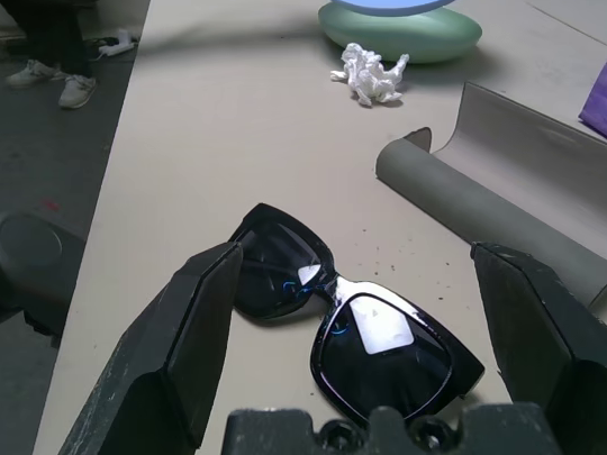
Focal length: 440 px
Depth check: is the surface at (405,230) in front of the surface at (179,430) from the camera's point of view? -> no
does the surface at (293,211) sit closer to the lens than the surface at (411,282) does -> no
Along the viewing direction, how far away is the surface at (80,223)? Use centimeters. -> about 133.3 centimeters
